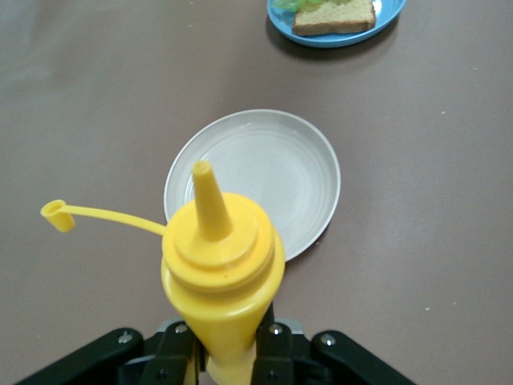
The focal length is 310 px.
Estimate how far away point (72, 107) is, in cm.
48.8
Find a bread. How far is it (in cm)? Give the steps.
Position in the image: (349, 16)
Endpoints: (295, 19), (374, 14)
Apparent size = √((374 - 295)² + (19 - 14)²) = 79 px
Physical size ≈ 10.8 cm
Depth = focal length × physical size / apparent size = 310 × 10.8 / 79 = 42.4 cm
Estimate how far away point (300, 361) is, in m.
0.106
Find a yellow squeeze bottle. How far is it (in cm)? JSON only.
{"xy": [223, 254], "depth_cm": 9.4}
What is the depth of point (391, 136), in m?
0.360
